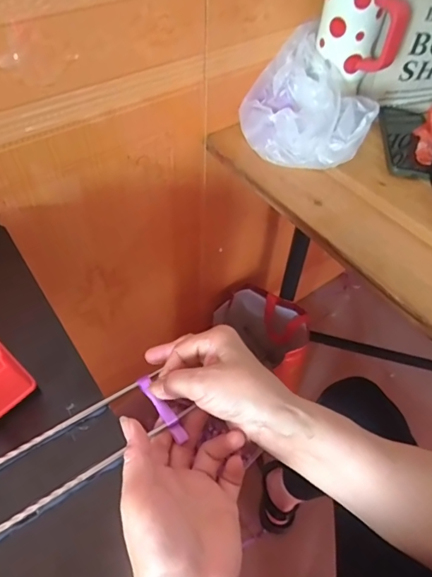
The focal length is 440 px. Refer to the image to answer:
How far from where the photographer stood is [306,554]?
3.229 ft

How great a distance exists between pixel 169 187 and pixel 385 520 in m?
0.563

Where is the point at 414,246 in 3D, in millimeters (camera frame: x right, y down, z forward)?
(254, -54, 563)

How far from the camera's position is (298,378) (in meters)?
1.028

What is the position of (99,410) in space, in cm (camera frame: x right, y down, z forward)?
(-10.3, 10.8, 38.9)

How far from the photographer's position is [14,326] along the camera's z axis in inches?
17.87

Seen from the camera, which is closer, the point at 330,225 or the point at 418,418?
the point at 330,225

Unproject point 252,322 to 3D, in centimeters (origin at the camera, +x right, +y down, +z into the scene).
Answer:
(10.1, 9.3, 122.0)

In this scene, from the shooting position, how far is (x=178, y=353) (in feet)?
1.239

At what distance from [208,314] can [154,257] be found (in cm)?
26.2

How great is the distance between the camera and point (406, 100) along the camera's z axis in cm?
75.1

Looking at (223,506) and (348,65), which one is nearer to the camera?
(223,506)

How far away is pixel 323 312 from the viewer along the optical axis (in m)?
1.440

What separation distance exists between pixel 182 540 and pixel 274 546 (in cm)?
86.8

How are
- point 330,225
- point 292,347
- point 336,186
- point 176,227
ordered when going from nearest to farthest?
point 330,225
point 336,186
point 176,227
point 292,347

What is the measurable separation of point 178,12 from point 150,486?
1.787 feet

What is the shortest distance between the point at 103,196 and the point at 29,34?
0.783 feet

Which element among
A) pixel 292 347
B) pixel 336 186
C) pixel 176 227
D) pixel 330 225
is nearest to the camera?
pixel 330 225

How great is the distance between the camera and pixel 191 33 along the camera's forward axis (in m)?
0.584

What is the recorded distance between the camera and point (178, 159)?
2.318 ft

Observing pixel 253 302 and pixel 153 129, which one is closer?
pixel 153 129

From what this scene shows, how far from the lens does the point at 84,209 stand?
2.159 feet

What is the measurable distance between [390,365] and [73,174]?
106.0 cm
